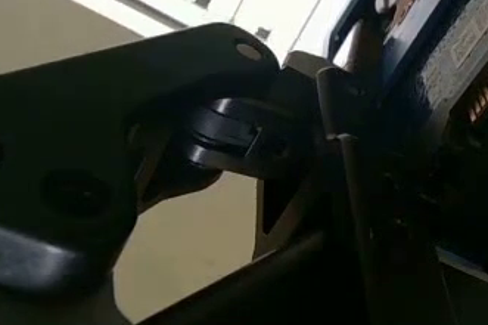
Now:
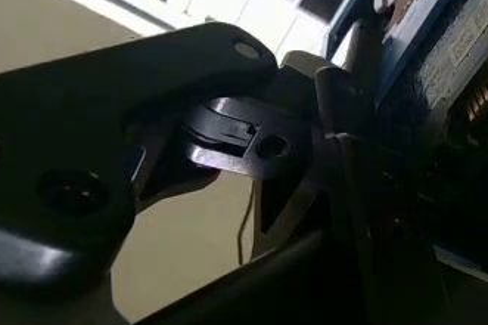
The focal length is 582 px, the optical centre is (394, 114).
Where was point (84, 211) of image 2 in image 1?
on the gripper
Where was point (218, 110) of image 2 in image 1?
moved
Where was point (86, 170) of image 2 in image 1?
on the gripper
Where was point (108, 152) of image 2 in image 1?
on the gripper
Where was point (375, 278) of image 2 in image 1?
on the gripper
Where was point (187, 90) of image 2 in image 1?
on the gripper
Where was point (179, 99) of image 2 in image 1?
on the gripper
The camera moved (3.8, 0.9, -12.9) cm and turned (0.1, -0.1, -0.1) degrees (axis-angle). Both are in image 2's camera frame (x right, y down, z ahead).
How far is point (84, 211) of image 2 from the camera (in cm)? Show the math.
Match in image 1: it moves with the camera, so can't triangulate
Depth ≈ 6.4 cm
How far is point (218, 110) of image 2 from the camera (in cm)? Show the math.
Match in image 1: it moved, so can't triangulate
Depth ≈ 9.8 cm
